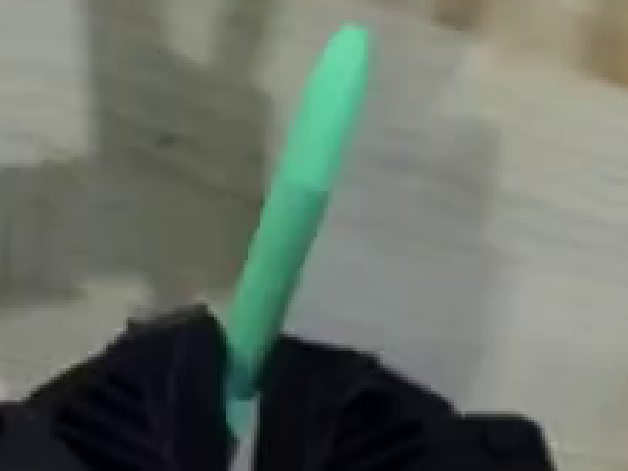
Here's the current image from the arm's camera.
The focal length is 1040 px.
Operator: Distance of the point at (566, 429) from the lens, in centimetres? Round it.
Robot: Approx. 27 centimetres.
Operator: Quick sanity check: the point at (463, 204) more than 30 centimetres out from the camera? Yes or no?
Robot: No.
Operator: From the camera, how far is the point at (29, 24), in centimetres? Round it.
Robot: Approx. 18 centimetres.
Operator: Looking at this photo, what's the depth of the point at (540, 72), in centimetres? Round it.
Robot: Approx. 21 centimetres.
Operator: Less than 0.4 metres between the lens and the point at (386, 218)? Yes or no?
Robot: Yes.
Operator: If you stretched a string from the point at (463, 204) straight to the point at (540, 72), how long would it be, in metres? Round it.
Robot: Approx. 0.03 metres.
